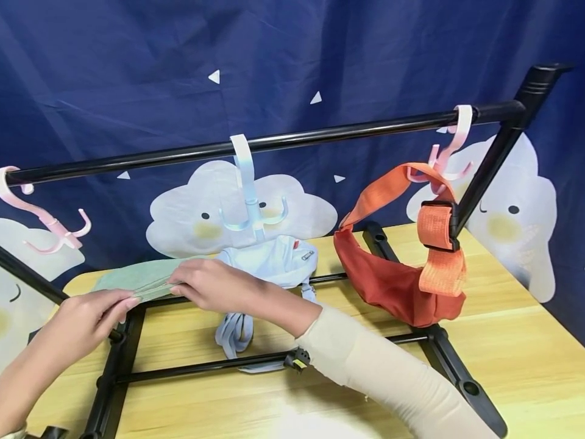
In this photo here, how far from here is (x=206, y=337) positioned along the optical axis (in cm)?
54.6

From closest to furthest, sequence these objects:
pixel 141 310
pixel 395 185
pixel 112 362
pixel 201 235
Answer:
pixel 395 185 < pixel 112 362 < pixel 141 310 < pixel 201 235

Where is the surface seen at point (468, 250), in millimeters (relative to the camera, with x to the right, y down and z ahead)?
(397, 79, 691)

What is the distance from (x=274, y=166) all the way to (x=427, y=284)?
1.171 feet

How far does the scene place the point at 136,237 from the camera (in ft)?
2.166

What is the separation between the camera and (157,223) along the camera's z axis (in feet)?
2.086

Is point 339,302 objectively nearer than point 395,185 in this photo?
No

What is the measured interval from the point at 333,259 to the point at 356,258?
160 millimetres

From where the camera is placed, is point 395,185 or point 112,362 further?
point 112,362

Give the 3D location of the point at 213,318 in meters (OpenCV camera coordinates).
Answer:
(-0.164, 0.228, 0.583)

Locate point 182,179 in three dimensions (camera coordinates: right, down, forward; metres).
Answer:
(-0.229, -0.093, 0.573)

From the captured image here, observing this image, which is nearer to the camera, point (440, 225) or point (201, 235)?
point (440, 225)

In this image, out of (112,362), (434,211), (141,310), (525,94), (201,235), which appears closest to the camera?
(525,94)

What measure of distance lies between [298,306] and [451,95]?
48.9 cm

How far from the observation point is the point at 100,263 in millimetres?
701

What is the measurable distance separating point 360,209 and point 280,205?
0.265m

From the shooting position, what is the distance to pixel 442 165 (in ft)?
1.109

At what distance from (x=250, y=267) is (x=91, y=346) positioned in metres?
0.321

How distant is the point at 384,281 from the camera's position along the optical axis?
0.522 m

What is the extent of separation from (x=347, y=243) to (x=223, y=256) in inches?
11.26

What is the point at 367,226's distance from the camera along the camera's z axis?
0.709m

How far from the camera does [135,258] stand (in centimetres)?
71.4

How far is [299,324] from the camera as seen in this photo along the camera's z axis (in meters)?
0.371
